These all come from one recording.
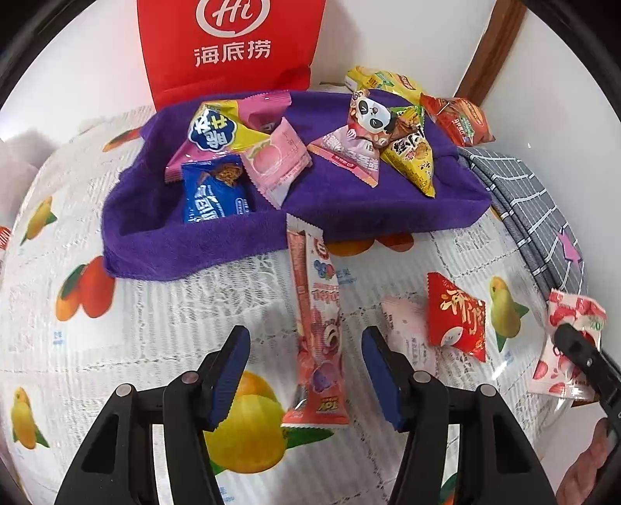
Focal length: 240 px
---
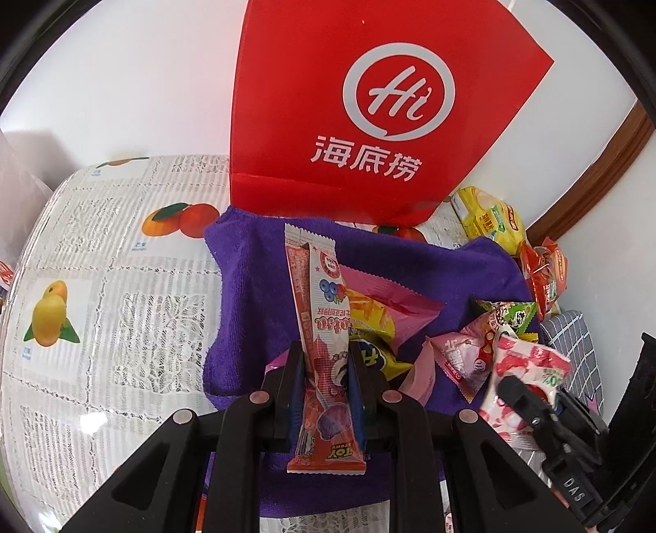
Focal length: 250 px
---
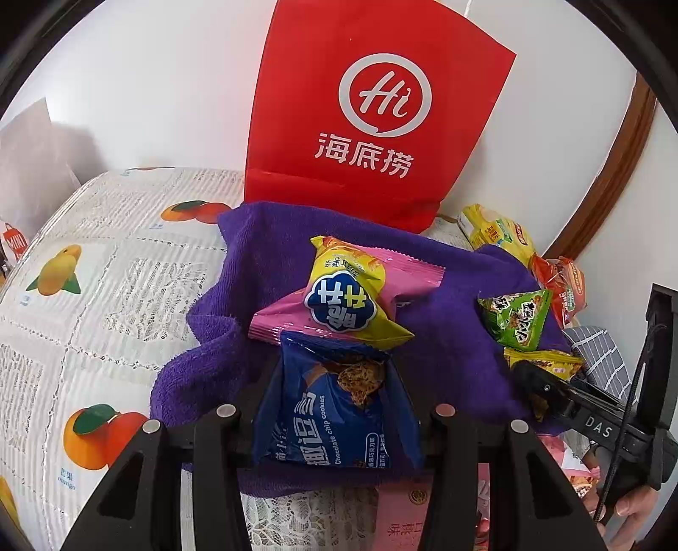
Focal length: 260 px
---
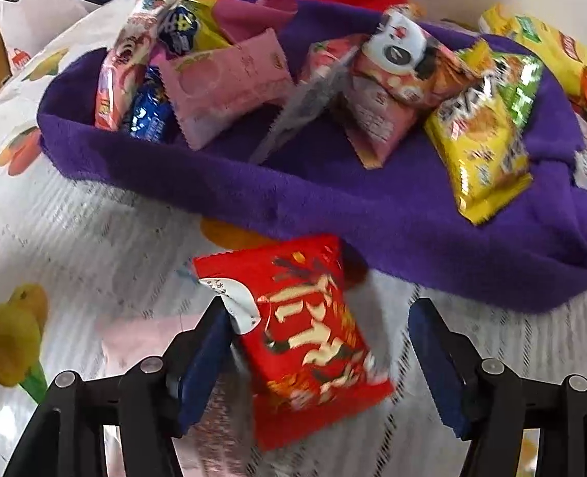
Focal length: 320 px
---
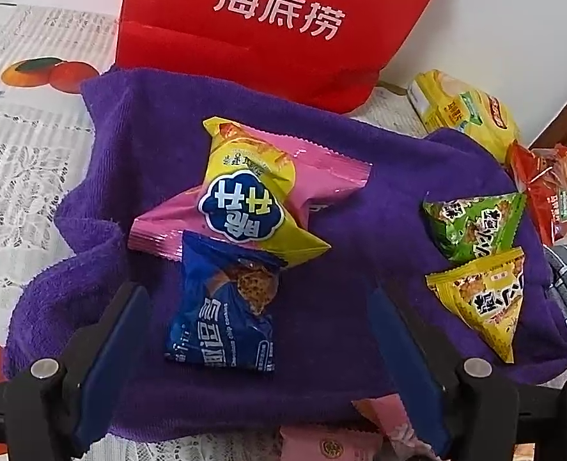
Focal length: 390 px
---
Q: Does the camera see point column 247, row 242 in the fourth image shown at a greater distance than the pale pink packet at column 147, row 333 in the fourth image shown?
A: Yes
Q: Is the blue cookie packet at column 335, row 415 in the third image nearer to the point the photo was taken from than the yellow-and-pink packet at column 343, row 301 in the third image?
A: Yes
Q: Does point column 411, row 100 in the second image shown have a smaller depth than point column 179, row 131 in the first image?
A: Yes
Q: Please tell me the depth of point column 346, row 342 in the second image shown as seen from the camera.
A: 10.9cm
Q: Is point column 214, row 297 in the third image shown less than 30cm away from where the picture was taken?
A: Yes
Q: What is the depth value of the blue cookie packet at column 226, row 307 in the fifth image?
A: 17.6cm
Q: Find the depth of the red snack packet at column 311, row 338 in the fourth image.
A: 9.8cm
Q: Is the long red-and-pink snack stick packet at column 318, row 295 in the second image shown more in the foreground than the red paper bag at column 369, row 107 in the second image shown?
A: Yes
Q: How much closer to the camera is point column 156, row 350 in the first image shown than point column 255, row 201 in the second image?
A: 9.7cm
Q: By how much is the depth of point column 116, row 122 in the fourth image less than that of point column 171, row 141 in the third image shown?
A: 11.2cm
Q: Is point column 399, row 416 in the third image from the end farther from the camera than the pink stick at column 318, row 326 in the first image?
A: No
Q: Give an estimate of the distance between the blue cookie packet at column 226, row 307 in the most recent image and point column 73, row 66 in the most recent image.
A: 23.6cm
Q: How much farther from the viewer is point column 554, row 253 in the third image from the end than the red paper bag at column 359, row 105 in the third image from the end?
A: 29.9cm
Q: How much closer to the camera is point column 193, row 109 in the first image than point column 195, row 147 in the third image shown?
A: 7.9cm
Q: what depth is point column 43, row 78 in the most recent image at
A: 24.4cm
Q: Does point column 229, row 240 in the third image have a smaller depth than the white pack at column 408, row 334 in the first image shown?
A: No
